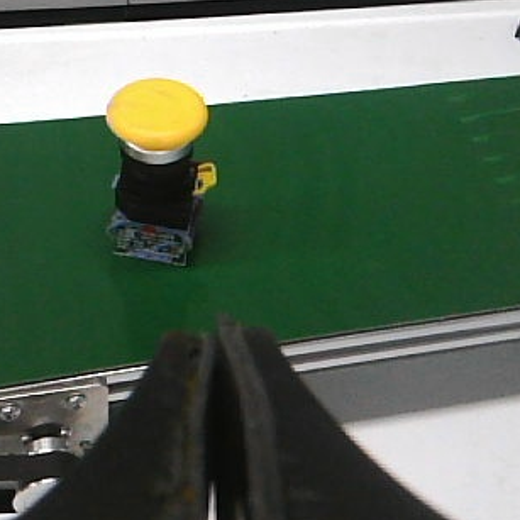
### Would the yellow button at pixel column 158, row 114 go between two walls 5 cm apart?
yes

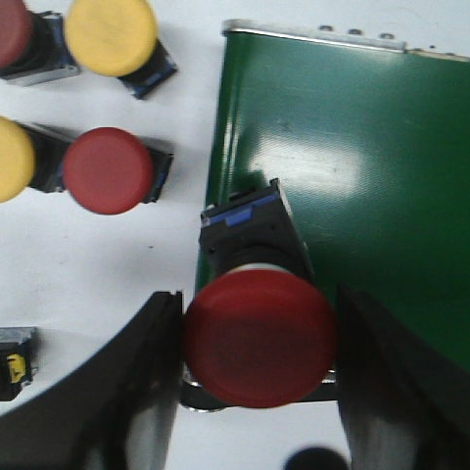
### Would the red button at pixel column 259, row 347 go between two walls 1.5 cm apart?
no

